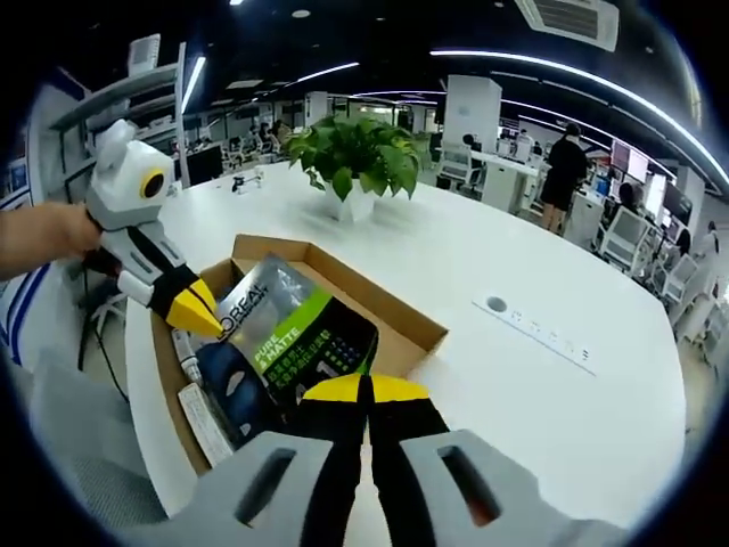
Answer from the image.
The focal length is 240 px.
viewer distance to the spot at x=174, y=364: 21.8 centimetres.
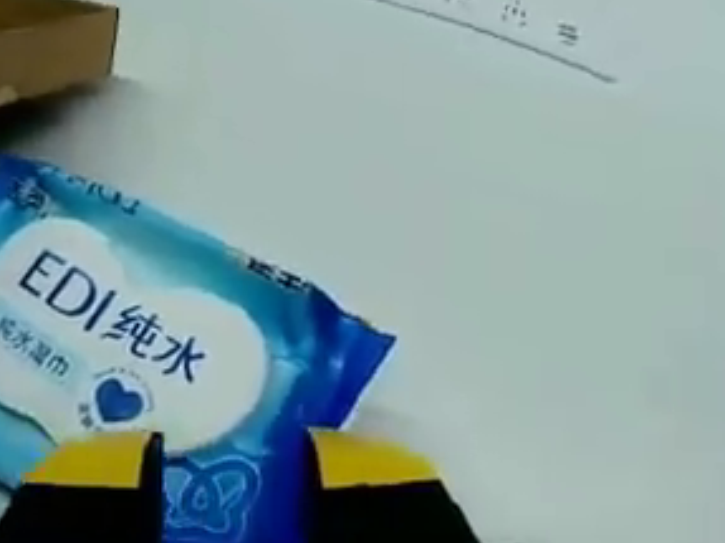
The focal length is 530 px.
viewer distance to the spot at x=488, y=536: 17.9 centimetres.
